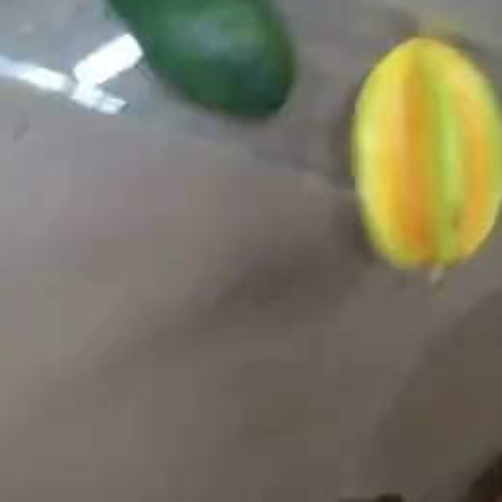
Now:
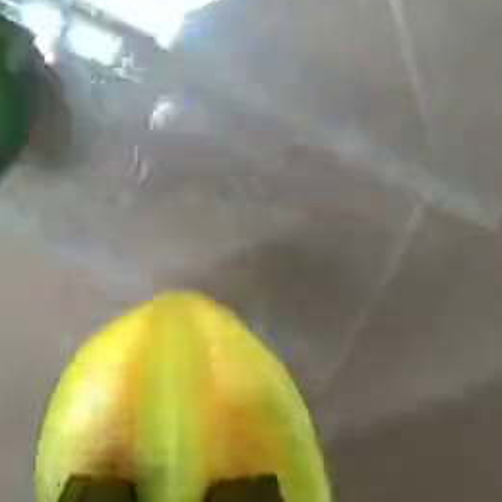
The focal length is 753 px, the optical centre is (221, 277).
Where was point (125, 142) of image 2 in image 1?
[321, 90]
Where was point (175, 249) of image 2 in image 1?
hidden
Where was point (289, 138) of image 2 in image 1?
hidden
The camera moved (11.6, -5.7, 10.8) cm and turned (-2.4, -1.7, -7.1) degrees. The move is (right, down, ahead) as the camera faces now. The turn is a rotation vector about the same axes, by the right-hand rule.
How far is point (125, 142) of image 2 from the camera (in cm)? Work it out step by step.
Match in image 1: (321, 90)
Lens distortion: small
Corrected for the turn = (321, 90) rotated by (2.4, 1.7, 7.1) degrees = (370, 71)
Shift in x = 370 - 125 = 245 px
Pixels from centre = 370 - 221 = 149 px
Depth = (focal length * move right - pixels from centre * move ahead) / shift = (753 * 11.6 - 149 * 10.8) / 245 = (8734.8 - 1609.2) / 245 = 7125.6 / 245 = 29.1 cm
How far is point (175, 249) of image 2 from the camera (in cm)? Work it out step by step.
Match in image 1: hidden, so can't triangulate
Estimated depth ~ 30.0 cm
